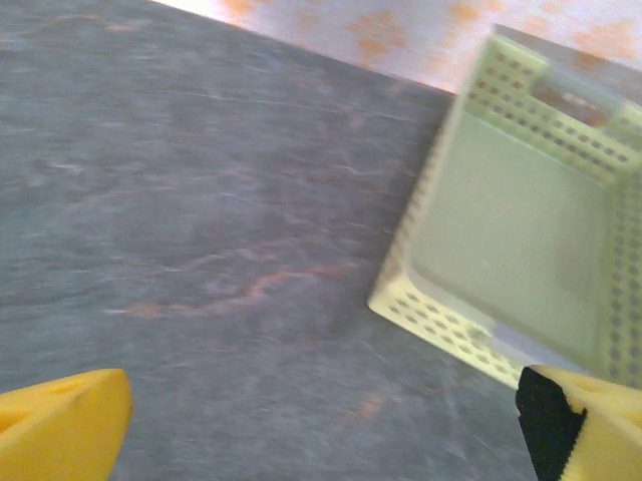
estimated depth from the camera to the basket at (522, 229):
0.36 metres.
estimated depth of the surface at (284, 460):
0.24 metres.
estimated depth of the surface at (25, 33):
0.34 metres.
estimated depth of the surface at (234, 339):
0.26 metres.
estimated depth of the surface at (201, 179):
0.31 metres.
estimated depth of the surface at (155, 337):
0.25 metres.
